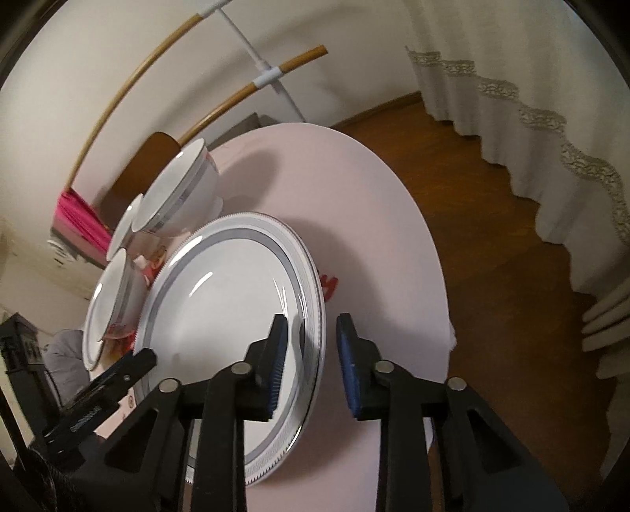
<question>Checking: how far is the point at column 401, row 138 from my camera right now?</question>
<answer>Roughly 1.108 meters</answer>
<question>the depth at the point at column 148, row 146?</question>
<answer>Roughly 0.706 meters</answer>
<question>is the point at column 212, row 246 behind the point at column 245, row 105 depth-wise
(Y/N)</question>
<answer>N</answer>
